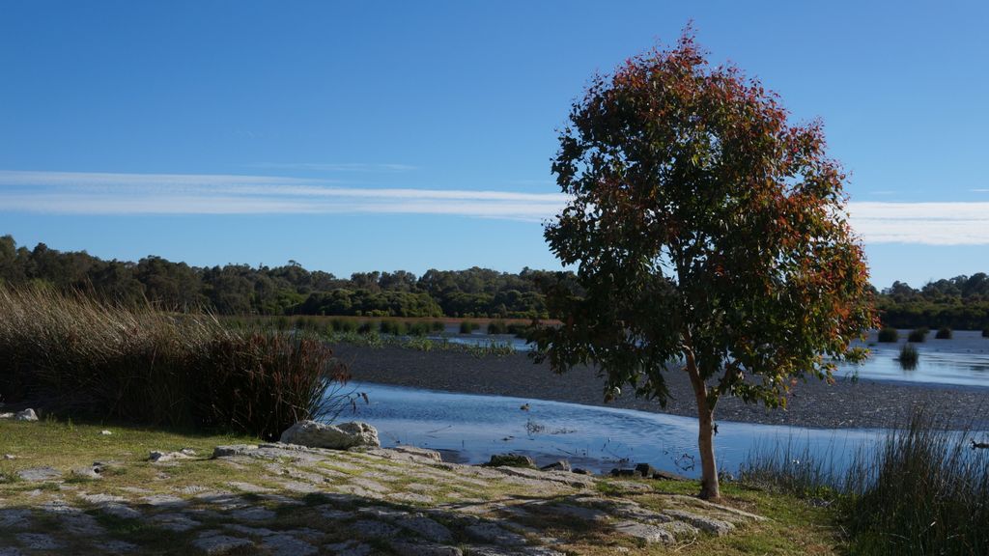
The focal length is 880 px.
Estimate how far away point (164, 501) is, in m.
6.832
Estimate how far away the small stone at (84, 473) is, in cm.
765.6
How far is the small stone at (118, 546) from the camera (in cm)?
562.1
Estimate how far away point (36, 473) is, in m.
7.512
